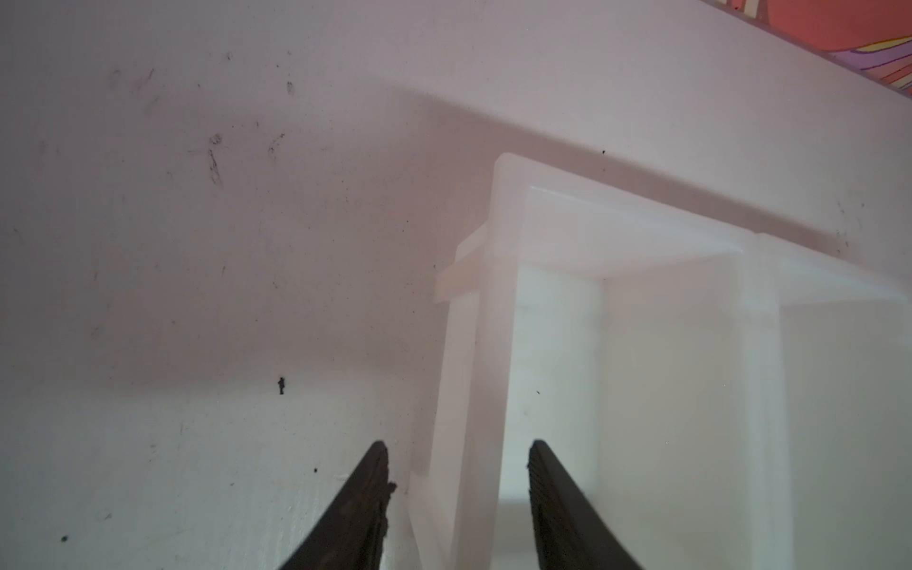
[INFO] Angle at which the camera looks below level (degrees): 71
